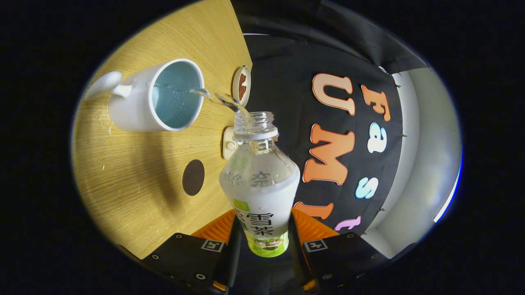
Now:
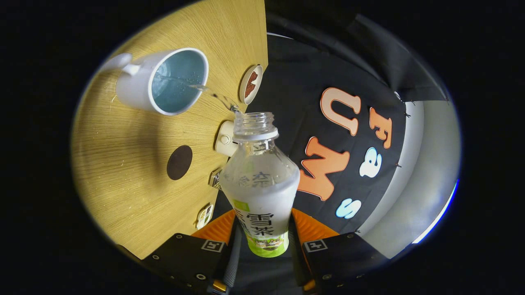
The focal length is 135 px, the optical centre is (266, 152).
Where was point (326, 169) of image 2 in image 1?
[335, 153]
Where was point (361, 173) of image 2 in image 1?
[370, 150]
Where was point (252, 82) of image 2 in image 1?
[243, 84]
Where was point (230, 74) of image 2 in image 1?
[220, 80]
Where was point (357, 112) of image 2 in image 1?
[350, 92]
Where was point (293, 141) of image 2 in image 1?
[296, 132]
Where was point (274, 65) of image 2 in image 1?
[258, 63]
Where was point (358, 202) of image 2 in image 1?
[375, 180]
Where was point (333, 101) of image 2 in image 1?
[324, 86]
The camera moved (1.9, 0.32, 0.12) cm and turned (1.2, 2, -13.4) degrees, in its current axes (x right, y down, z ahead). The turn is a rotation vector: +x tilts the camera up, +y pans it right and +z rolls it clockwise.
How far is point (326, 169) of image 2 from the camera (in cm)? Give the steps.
Match in image 1: (335, 153)
Lens distortion: too large to triangulate
Depth by eye ≈ 72.3 cm
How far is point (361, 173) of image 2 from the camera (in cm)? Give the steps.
Match in image 1: (370, 150)
Lens distortion: too large to triangulate
Depth by eye ≈ 75.5 cm
